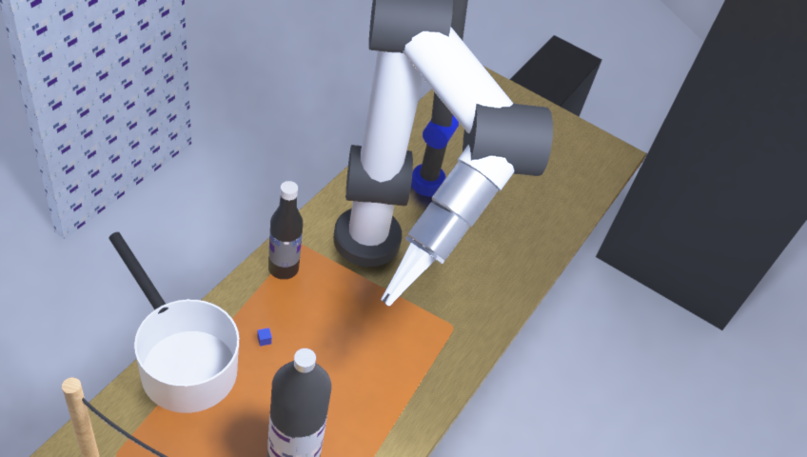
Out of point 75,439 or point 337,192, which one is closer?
point 75,439

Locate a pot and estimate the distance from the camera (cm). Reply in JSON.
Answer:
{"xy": [182, 347], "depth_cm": 156.5}

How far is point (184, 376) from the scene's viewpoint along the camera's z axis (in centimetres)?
152.8

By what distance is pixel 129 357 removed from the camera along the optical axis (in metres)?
2.531

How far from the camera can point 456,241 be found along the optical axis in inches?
50.76

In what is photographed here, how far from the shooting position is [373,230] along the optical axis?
5.595 feet

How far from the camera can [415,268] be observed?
1.296 m

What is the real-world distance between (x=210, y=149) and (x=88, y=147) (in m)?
0.550

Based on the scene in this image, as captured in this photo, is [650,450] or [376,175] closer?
[376,175]

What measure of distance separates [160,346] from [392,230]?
1.656ft

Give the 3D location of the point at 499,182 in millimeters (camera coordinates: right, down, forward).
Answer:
(141, -68, 1293)

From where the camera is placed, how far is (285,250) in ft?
5.346

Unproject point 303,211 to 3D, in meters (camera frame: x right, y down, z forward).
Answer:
(-0.208, -0.034, 1.817)

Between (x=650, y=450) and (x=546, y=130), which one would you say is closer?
(x=546, y=130)

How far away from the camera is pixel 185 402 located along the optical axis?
1.459 meters

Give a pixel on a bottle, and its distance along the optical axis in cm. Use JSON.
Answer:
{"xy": [285, 234], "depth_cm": 159.4}

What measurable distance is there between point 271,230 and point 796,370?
6.614 ft

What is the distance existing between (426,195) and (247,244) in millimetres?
1123

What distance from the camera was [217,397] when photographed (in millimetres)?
1493
